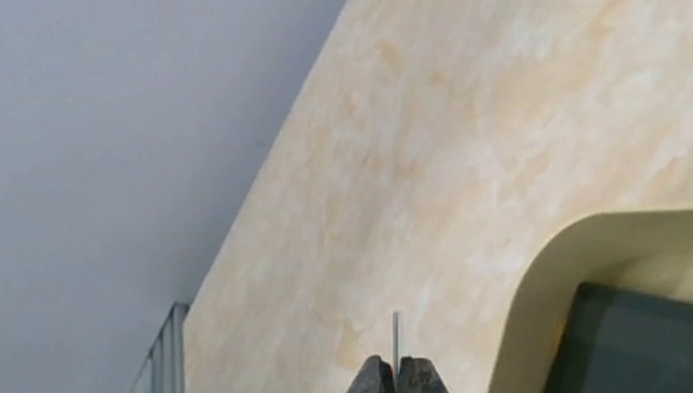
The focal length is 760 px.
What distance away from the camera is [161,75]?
72.5 centimetres

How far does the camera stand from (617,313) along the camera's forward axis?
0.229 m

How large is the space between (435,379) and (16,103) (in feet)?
2.214

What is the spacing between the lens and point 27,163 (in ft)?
2.438

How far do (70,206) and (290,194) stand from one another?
262 millimetres

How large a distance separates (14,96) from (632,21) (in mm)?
575

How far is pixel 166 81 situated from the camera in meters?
0.728

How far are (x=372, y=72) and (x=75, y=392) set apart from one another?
0.552 metres

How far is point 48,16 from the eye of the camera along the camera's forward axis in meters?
0.686

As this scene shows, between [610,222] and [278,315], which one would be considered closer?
[610,222]

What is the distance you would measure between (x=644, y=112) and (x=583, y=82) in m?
0.047

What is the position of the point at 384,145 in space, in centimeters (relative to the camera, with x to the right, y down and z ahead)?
(2.6, -3.2, 49.8)

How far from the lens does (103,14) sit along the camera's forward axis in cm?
69.2

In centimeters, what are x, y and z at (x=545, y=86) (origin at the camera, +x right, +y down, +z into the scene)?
(9.5, -5.2, 35.5)

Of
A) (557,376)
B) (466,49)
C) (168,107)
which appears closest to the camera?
(557,376)

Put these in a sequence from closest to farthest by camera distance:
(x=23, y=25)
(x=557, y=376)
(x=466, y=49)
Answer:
(x=557, y=376)
(x=466, y=49)
(x=23, y=25)

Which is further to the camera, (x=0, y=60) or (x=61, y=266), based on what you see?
(x=61, y=266)

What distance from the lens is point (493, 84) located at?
399 mm

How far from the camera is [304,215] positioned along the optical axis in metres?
0.588

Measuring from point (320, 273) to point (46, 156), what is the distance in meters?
0.355

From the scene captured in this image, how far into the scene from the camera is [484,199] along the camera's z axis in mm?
368

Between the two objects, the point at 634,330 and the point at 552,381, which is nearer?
the point at 634,330

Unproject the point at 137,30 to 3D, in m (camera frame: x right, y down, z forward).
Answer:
(-0.182, -0.144, 0.703)
